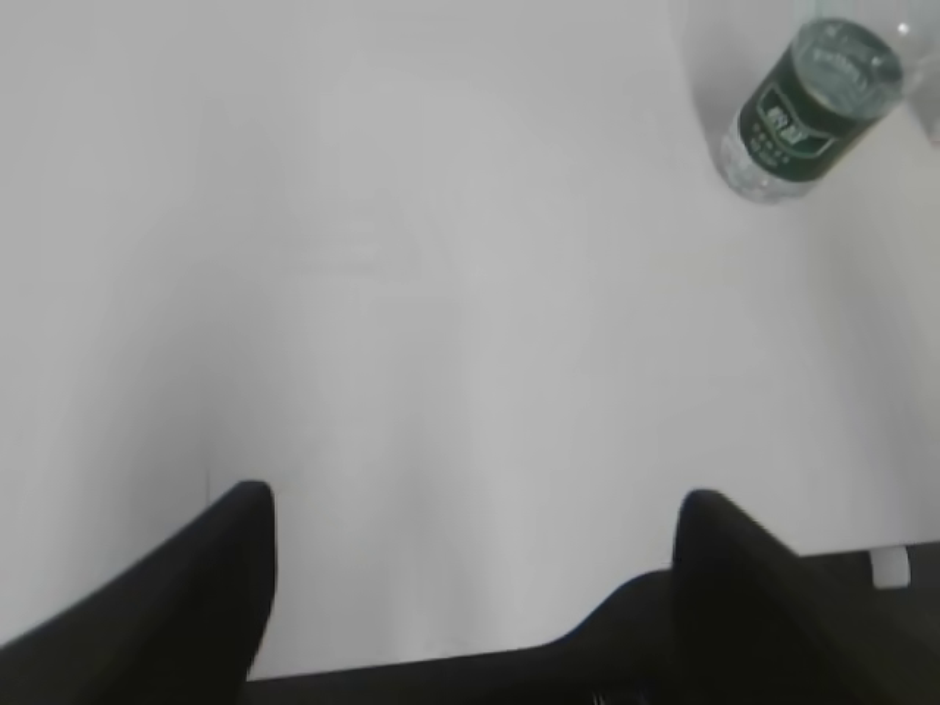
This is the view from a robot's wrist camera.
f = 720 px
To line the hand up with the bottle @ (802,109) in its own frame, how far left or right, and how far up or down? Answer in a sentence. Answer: It's 5.9 inches to the right and 1.8 inches up.
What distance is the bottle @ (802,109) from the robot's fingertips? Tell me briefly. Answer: approx 11.7 inches
